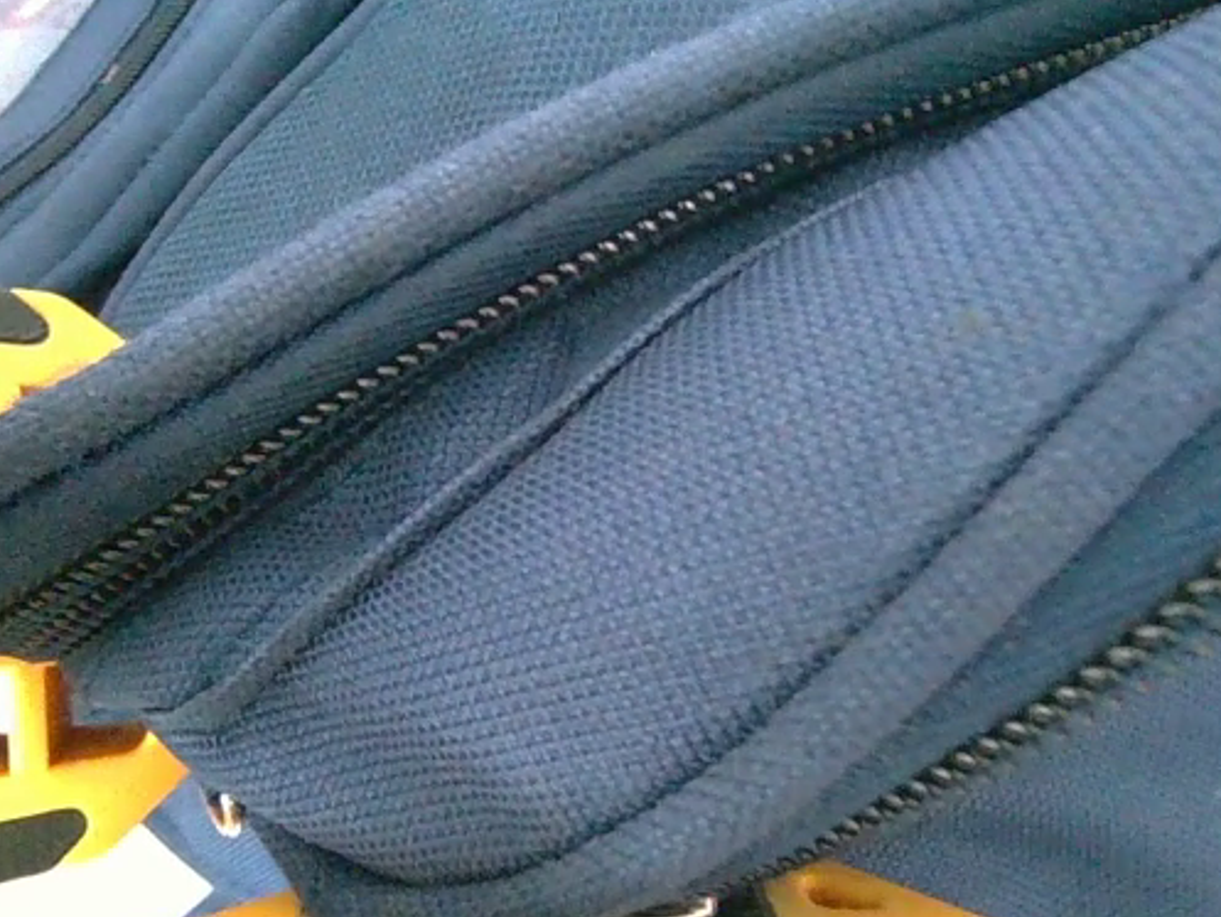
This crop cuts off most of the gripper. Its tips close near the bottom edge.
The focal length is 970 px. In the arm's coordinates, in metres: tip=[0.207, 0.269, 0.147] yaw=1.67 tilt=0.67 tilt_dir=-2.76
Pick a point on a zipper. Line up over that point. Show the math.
Zipper: pixel (57, 615)
Where the gripper would land: (590, 896)
Gap right in the picture ≈ -0.042 m
Gap up in the picture ≈ 0.025 m
Picture right, in the arm's axes = (cos(yaw), sin(yaw)) = (cos(1.67), sin(1.67)) = (-0.099, 0.995)
Picture up, in the arm's axes = (-sin(yaw), cos(yaw)) = (-0.995, -0.099)
Move = gap right × picture right + gap up × picture up = -0.042 × (-0.099, 0.995) + 0.025 × (-0.995, -0.099) = (-0.021, -0.044) m
New position = tip + move = (0.207, 0.269) + (-0.021, -0.044) = (0.186, 0.225) m
Distance to move = √((-0.021)² + (-0.044)²) = 0.049 m
Already lined up (within 0.02 m)? 0.049 ≥ 0.02, so no
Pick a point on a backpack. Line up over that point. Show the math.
Backpack: pixel (696, 431)
Where the gripper would land: (590, 896)
Gap right in the picture ≈ 0.015 m
Gap up in the picture ≈ 0.037 m
Picture right, in the arm's axes = (cos(yaw), sin(yaw)) = (cos(1.67), sin(1.67)) = (-0.099, 0.995)
Picture up, in the arm's axes = (-sin(yaw), cos(yaw)) = (-0.995, -0.099)
Move = gap right × picture right + gap up × picture up = 0.015 × (-0.099, 0.995) + 0.037 × (-0.995, -0.099) = (-0.038, 0.011) m
New position = tip + move = (0.207, 0.269) + (-0.038, 0.011) = (0.169, 0.280) m
Distance to move = √((-0.038)² + 0.011²) = 0.040 m
Already lined up (within 0.02 m)? 0.040 ≥ 0.02, so no
